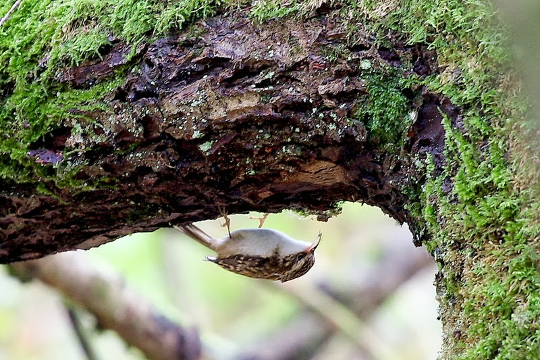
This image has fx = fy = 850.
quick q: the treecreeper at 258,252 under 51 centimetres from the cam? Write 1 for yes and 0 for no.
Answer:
0
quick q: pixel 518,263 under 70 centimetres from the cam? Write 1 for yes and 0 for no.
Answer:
1
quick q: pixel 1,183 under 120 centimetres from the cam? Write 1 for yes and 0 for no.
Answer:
1
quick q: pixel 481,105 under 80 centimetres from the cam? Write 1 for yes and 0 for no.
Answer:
1
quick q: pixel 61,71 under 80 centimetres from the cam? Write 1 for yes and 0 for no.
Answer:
1
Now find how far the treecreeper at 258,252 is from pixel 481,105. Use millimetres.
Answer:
288
